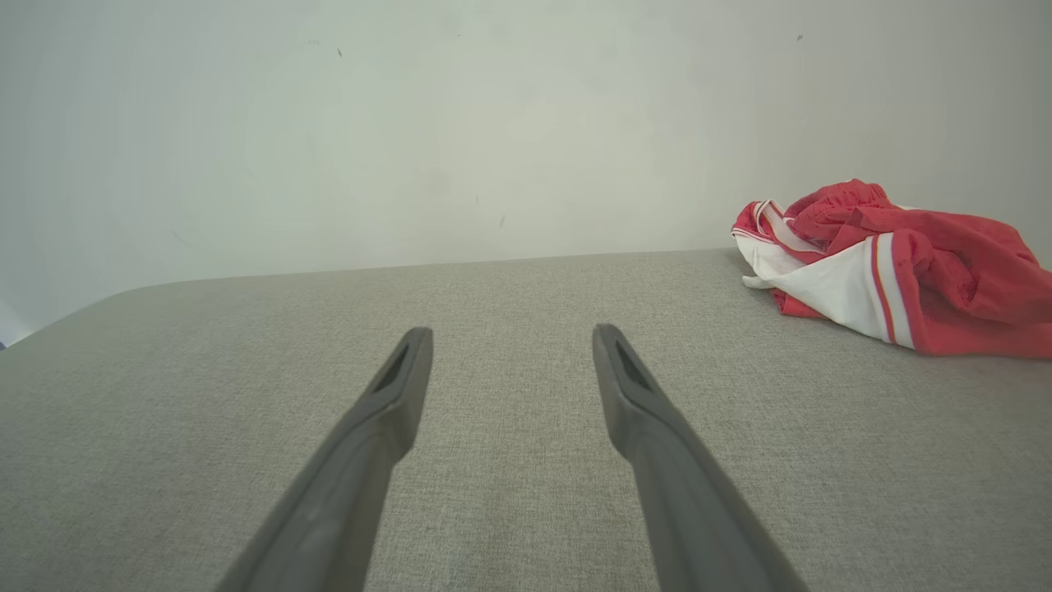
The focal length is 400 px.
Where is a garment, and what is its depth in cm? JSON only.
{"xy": [929, 278], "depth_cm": 25.2}
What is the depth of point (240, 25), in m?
0.529
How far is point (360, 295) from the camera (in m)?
0.400
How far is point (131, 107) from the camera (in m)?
0.596
